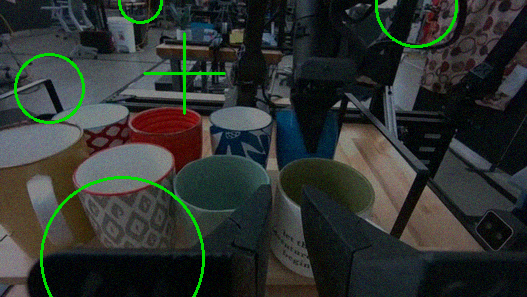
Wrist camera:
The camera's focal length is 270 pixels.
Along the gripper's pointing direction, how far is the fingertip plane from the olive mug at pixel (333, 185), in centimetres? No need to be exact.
18 centimetres
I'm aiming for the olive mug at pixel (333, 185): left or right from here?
Right
